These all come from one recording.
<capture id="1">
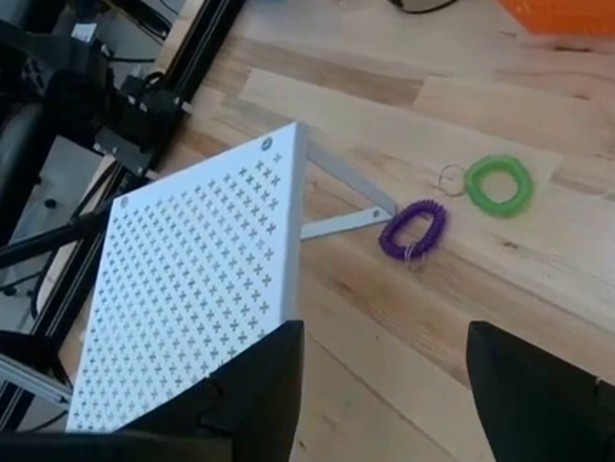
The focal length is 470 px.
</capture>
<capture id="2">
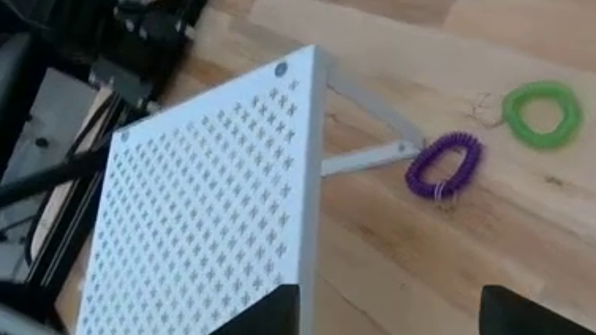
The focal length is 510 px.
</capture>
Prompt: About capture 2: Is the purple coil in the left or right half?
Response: right

